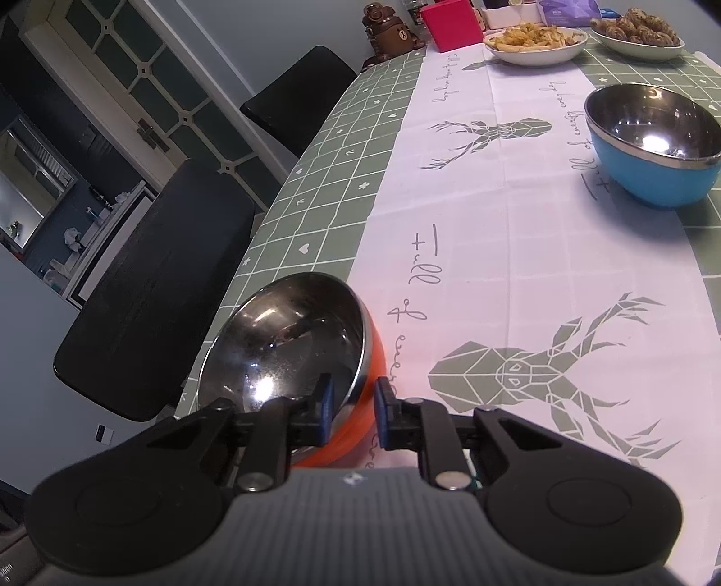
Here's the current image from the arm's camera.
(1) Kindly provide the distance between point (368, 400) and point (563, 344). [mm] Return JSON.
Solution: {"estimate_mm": 123}
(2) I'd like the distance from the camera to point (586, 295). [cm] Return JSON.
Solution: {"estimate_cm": 18.2}
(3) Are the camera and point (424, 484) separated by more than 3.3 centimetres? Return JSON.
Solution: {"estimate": true}
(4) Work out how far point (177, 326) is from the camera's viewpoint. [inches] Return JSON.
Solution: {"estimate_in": 17.6}
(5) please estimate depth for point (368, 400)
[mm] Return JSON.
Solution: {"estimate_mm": 152}
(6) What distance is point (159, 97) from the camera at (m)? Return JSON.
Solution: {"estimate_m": 1.201}
